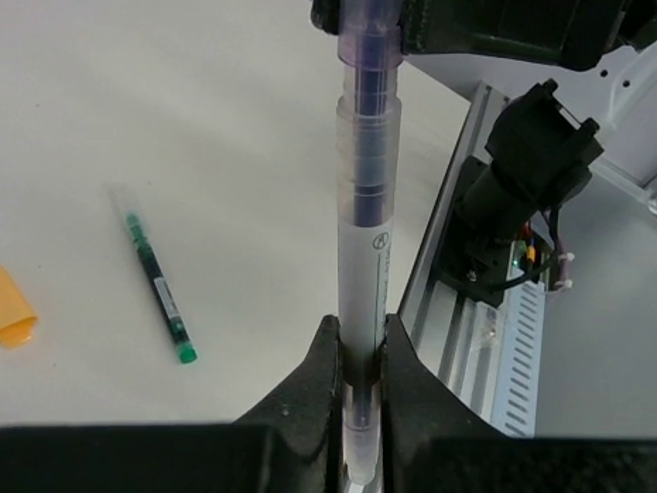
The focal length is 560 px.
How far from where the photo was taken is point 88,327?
33.1 centimetres

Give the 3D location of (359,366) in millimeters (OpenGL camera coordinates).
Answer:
(6, -23, -105)

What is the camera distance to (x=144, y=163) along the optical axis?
42.8 centimetres

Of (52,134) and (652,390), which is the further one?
(652,390)

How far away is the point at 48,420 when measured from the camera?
29.2cm

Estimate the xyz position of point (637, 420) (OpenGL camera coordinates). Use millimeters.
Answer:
(271, -153, -461)

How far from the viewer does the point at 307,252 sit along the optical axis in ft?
1.429

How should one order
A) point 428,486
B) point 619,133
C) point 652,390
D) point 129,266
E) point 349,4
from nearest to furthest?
point 428,486 → point 349,4 → point 129,266 → point 652,390 → point 619,133

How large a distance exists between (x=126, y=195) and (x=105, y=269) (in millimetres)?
66

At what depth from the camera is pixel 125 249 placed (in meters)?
0.374

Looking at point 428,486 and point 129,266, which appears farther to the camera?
point 129,266

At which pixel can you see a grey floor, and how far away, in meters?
(643, 384), 0.496 meters

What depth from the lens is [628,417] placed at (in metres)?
0.459

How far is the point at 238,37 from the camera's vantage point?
58.9cm

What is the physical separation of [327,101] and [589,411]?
15.30 inches

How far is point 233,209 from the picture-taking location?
0.434m

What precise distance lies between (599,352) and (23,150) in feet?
1.650

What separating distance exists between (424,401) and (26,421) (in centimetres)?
26.9
